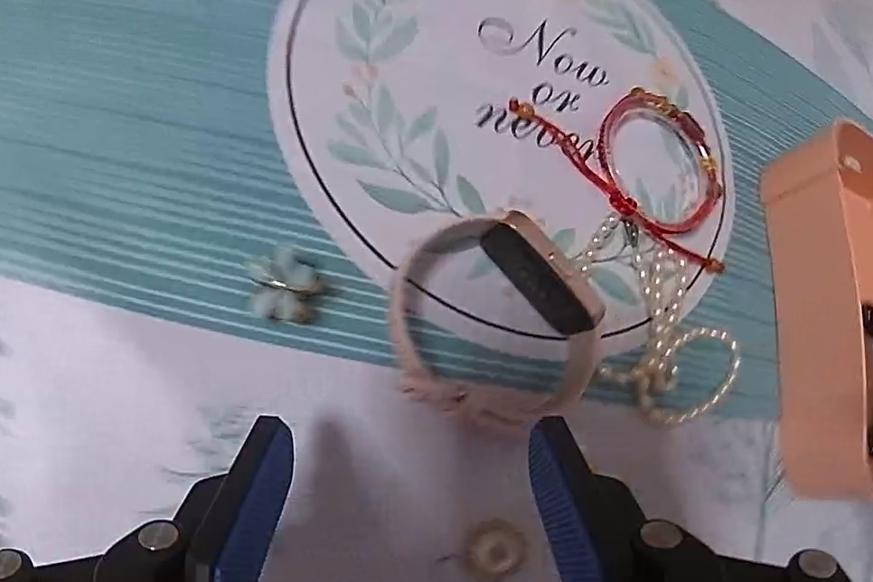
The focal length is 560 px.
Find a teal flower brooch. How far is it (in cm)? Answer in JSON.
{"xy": [288, 292], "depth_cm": 15.9}
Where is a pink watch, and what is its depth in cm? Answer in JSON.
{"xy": [501, 323], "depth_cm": 17.5}
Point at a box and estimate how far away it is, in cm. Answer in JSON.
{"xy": [826, 333], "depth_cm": 18.5}
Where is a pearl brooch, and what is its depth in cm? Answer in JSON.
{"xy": [496, 549], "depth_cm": 15.6}
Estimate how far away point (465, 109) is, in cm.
19.1
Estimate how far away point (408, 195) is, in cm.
17.7
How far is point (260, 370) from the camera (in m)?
0.151
